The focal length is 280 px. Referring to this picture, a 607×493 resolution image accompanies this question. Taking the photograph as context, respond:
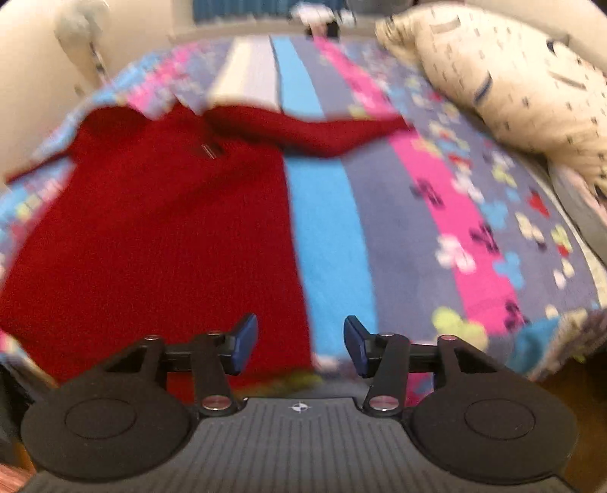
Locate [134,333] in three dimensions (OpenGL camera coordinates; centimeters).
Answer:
(-18.2, -8.7, -26.4)

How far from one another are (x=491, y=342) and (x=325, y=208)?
0.977 ft

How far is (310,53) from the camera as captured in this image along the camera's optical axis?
1068 millimetres

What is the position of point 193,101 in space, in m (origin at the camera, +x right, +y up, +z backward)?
(-0.298, 0.423, -0.670)

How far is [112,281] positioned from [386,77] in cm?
109.7

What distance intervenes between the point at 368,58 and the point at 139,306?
1371mm

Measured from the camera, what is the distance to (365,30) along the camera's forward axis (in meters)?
1.649

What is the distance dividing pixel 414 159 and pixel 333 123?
17.8 cm

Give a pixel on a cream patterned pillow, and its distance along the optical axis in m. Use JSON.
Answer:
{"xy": [508, 80], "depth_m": 0.495}

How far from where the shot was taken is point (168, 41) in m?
1.542

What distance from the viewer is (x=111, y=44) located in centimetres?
136.1

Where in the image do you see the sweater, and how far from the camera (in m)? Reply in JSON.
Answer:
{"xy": [159, 235], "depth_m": 0.347}

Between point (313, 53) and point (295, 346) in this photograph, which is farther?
point (313, 53)

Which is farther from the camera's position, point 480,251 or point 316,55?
point 316,55

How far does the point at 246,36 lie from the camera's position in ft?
5.414

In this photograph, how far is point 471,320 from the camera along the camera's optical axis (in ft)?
1.013

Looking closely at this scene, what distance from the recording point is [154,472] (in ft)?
0.109

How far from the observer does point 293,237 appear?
35.6 cm

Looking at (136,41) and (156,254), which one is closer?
(156,254)
